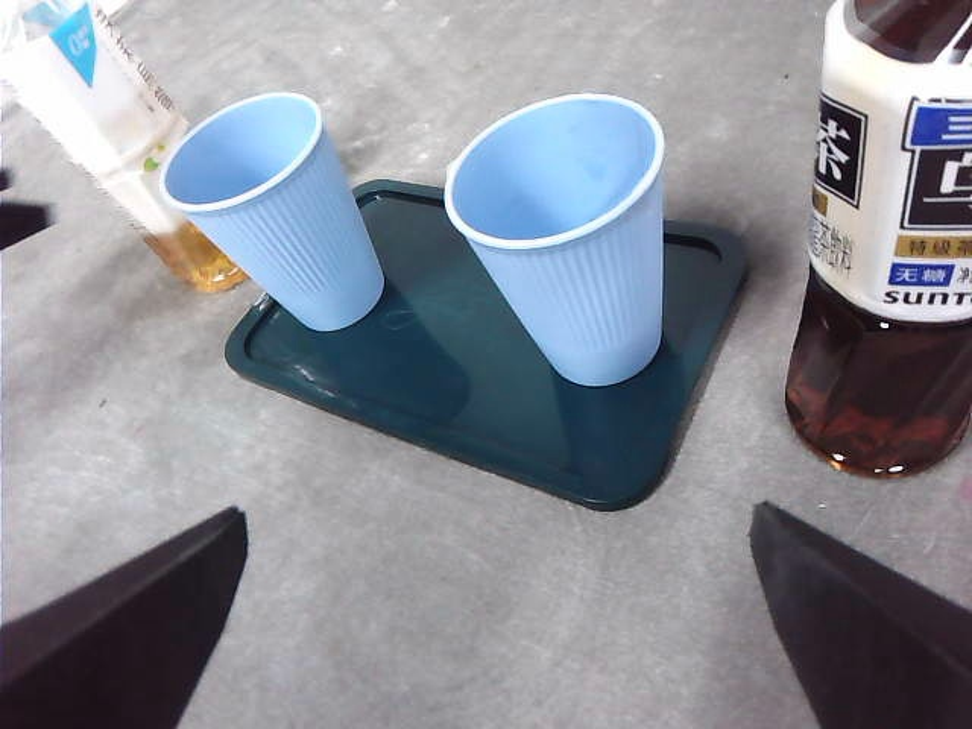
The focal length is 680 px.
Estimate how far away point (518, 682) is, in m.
0.26
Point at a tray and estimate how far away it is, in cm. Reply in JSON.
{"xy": [441, 368], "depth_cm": 34.8}
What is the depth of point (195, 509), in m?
0.35
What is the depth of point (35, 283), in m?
0.51
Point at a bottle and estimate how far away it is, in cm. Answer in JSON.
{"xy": [72, 72], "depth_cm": 32.9}
